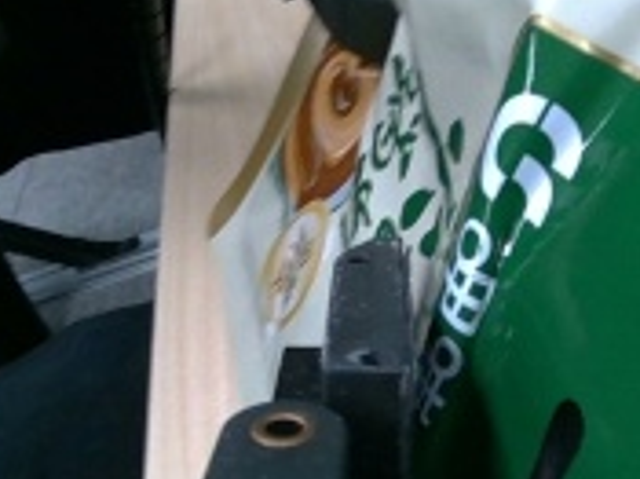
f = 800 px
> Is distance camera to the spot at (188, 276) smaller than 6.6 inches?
no
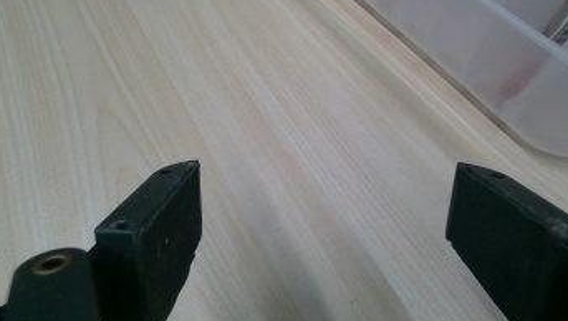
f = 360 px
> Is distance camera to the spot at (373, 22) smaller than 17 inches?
yes
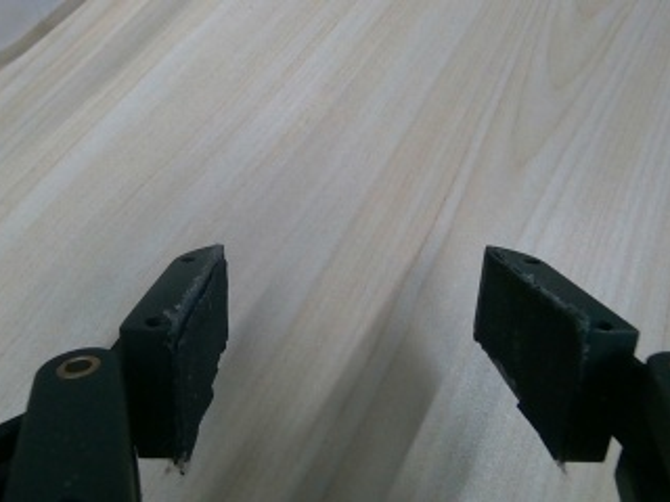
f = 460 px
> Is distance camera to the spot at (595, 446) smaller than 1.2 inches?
no
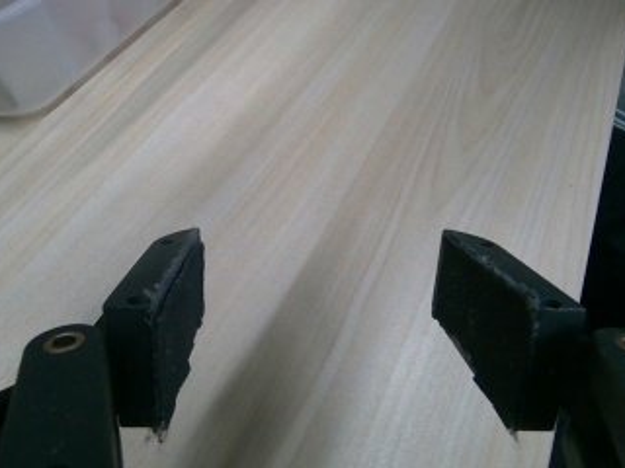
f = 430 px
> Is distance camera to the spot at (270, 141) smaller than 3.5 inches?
no
